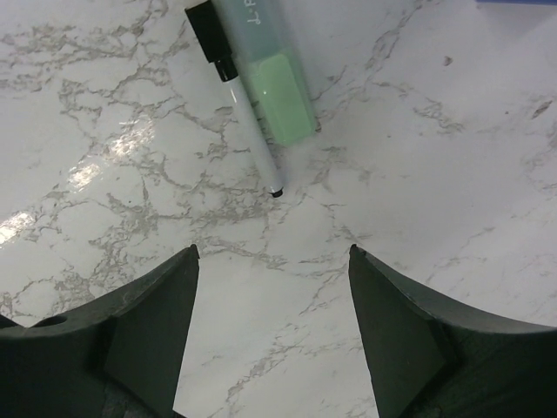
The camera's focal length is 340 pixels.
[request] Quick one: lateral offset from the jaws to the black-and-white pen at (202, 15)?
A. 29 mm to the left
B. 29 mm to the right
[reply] A.
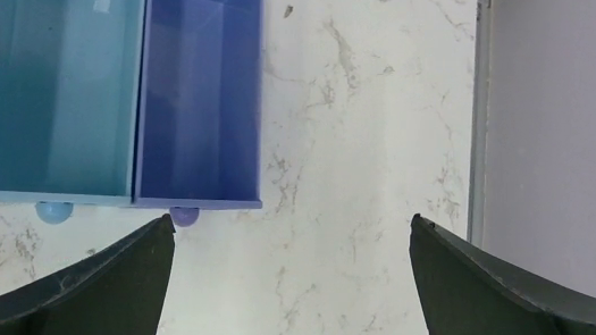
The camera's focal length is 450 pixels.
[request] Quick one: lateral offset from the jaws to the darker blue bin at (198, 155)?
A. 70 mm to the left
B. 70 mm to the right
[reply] A.
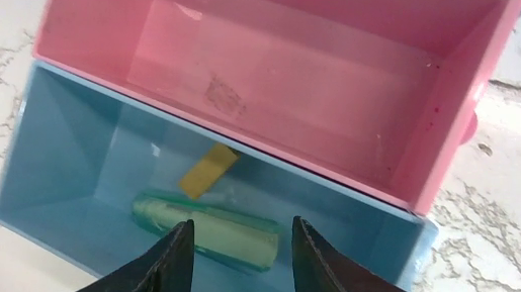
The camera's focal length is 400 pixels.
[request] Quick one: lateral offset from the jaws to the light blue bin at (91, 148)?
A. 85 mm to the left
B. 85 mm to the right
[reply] A.
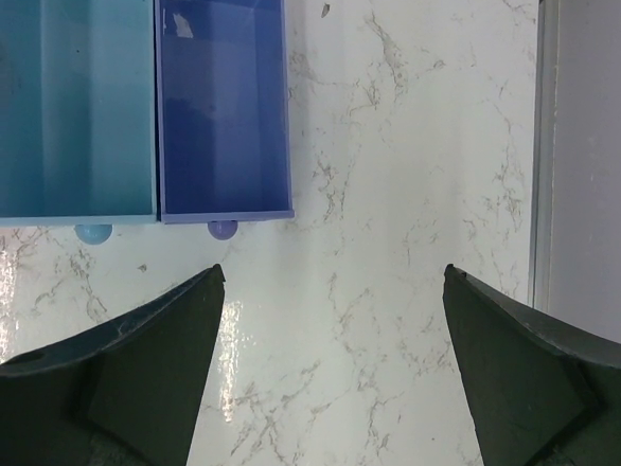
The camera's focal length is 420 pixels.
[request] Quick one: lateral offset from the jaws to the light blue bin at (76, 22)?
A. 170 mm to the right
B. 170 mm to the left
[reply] B.
